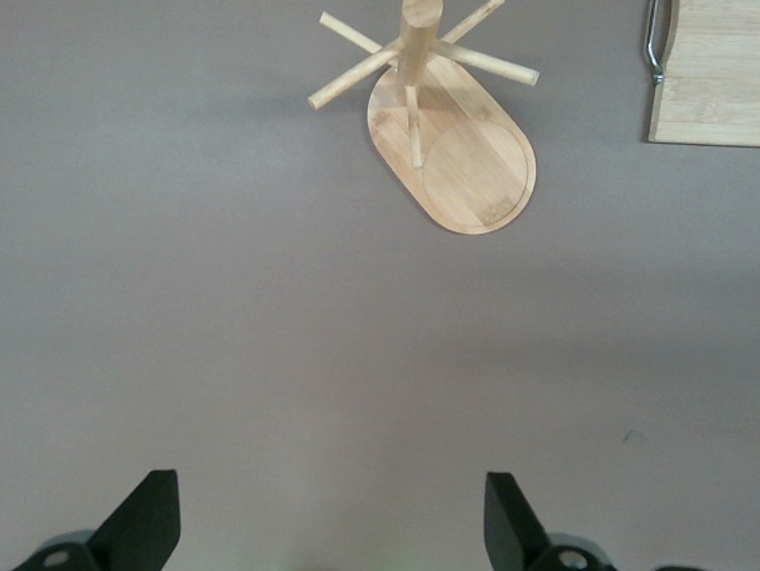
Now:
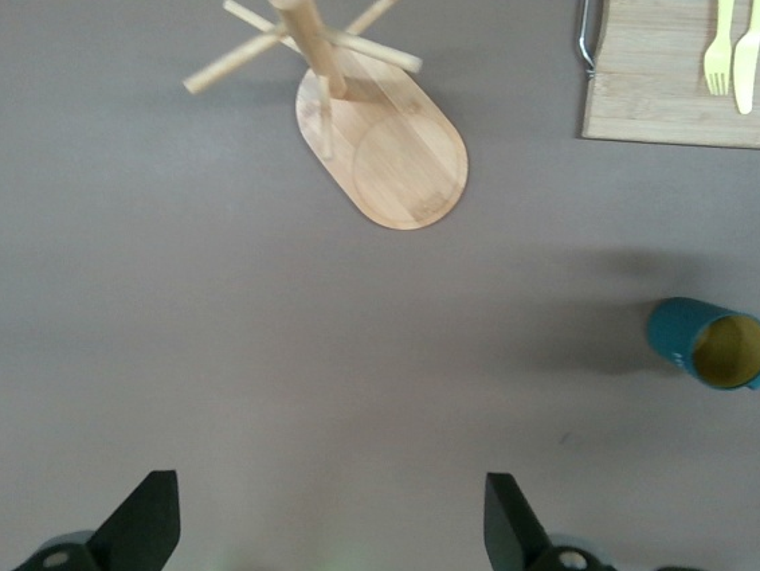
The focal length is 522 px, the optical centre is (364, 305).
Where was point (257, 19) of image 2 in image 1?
[350, 31]
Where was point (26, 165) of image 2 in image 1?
[96, 175]
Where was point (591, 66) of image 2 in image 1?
[659, 71]
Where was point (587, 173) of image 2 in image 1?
[652, 177]
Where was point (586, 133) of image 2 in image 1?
[652, 137]
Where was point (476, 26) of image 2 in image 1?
[544, 33]
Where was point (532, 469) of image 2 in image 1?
[594, 468]
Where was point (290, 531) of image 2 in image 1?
[354, 532]
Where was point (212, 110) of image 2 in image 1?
[282, 119]
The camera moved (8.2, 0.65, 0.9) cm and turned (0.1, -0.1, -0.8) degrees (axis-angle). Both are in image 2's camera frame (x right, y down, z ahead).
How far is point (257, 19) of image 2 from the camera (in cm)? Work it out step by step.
Same point in image 1: (350, 31)
Lens distortion: small
With the camera's turn undone = (350, 31) rotated by (-0.1, 0.1, 0.8) degrees = (355, 32)
Shift in x = 355 - 257 = 98 px
Pixels from centre = 355 - 364 = -9 px
Depth = (focal length · move right - pixels from centre · move ahead) / shift = (522 · 8.2 - (-9) · 0.9) / 98 = (4280.4 - (-8.1)) / 98 = 4288.5 / 98 = 43.8 cm
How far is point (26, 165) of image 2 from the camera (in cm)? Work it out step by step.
Same point in image 1: (96, 175)
Lens distortion: small
With the camera's turn undone = (96, 175) rotated by (-0.1, 0.1, 0.8) degrees = (99, 172)
Shift in x = 99 - 26 = 73 px
Pixels from centre = 99 - 364 = -265 px
Depth = (focal length · move right - pixels from centre · move ahead) / shift = (522 · 8.2 - (-265) · 0.9) / 73 = (4280.4 - (-238.5)) / 73 = 4518.9 / 73 = 61.9 cm
